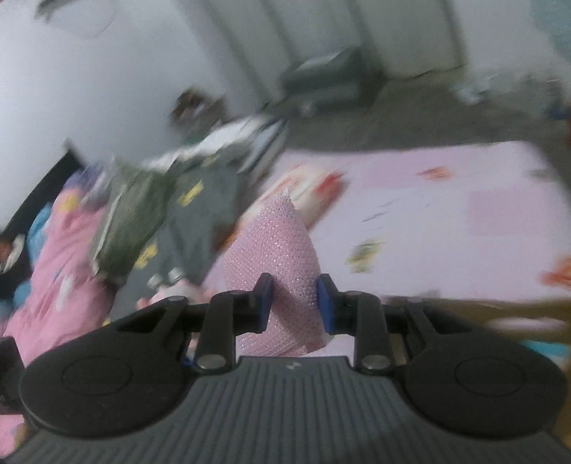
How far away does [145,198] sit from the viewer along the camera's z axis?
2.461 feet

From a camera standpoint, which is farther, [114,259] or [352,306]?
[114,259]

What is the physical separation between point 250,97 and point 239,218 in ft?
8.10

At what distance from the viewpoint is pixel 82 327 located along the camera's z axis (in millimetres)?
488

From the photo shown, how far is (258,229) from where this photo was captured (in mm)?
144

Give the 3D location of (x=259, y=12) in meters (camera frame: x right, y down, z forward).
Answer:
(-0.241, -1.852, 1.822)

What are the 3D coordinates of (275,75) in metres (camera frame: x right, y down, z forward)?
(-0.103, -1.457, 2.319)

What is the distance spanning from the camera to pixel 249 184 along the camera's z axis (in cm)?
62.5

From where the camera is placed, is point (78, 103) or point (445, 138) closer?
point (445, 138)

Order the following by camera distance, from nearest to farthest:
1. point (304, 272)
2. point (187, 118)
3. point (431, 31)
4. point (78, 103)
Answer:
point (304, 272)
point (431, 31)
point (78, 103)
point (187, 118)

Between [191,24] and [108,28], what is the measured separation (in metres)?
0.89

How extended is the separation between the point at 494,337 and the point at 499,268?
0.29m

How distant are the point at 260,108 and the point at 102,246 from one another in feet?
8.10

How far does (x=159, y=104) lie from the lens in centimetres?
249.1

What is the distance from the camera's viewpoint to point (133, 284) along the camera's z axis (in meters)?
0.49

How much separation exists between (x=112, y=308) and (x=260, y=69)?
251.2 centimetres

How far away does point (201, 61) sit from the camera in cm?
229.8

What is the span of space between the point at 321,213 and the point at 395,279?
0.659 feet

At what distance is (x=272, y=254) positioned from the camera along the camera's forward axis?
0.14 metres

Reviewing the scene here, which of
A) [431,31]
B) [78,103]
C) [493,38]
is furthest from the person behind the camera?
[78,103]

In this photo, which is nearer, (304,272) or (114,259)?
(304,272)

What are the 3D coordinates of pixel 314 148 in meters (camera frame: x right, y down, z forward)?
(0.180, -0.526, 1.699)

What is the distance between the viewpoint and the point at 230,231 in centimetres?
56.4
